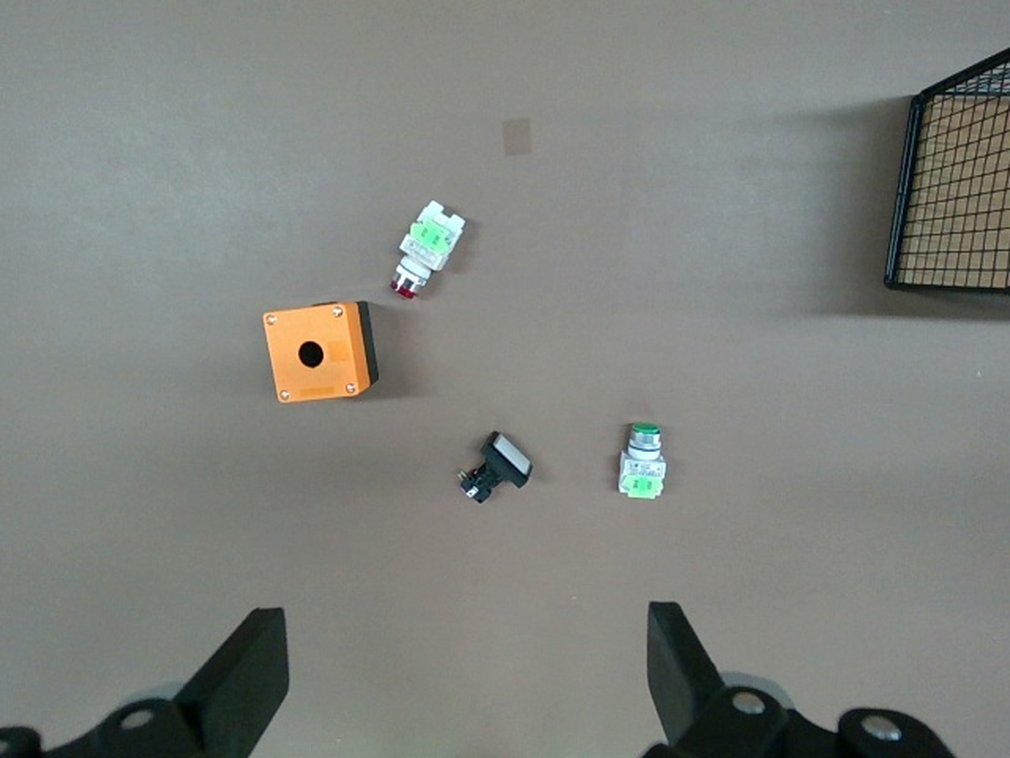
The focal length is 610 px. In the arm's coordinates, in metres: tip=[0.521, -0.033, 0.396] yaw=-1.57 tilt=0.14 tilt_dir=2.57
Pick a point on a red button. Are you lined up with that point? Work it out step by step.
Red button: pixel (430, 247)
Where the gripper would land: (532, 363)
Error right in the picture: about -0.085 m
Error up in the picture: about 0.105 m
Picture right, in the arm's axes = (cos(yaw), sin(yaw)) = (cos(-1.57), sin(-1.57)) = (0.001, -1.000)
Picture up, in the arm's axes = (-sin(yaw), cos(yaw)) = (1.000, 0.001)
Move = error right * picture right + error up * picture up = -0.085 * (0.001, -1.000) + 0.105 * (1.000, 0.001) = (0.105, 0.085) m
New position = tip + move = (0.521, -0.033) + (0.105, 0.085) = (0.626, 0.052) m
Length of the move = sqrt(0.105^2 + 0.085^2) = 0.135 m
Lined up (within 0.02 m)? 0.135 >= 0.02, so no
